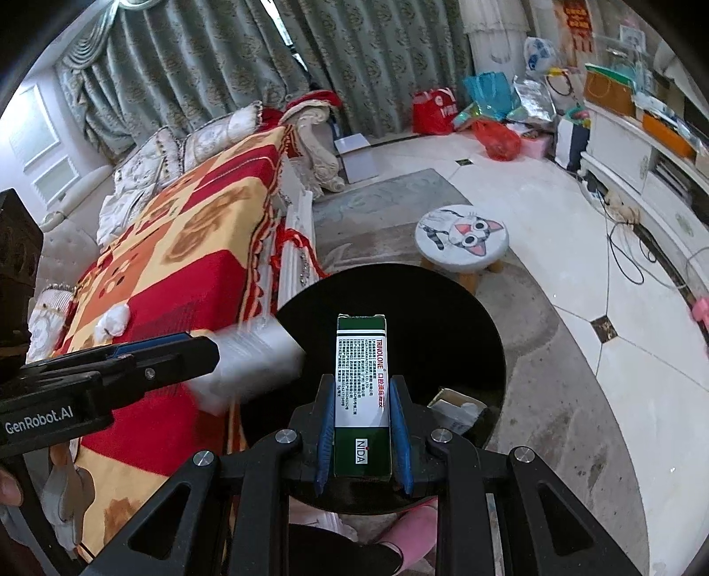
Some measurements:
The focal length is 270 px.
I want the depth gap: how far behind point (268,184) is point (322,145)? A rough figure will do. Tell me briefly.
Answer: Along the optical axis, point (322,145) is offset behind point (268,184) by 25 in.
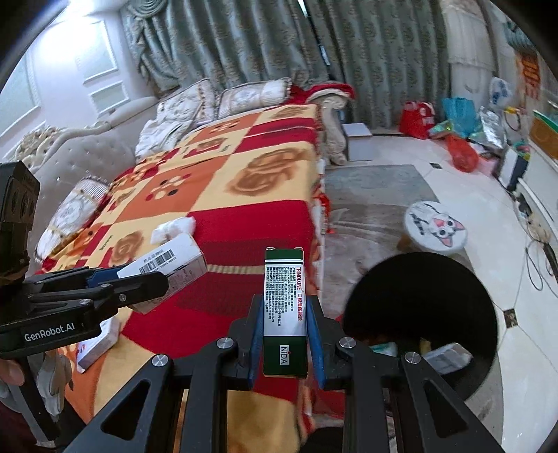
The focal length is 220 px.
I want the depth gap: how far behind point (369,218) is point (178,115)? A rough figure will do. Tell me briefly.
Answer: Along the optical axis, point (178,115) is offset behind point (369,218) by 22 in.
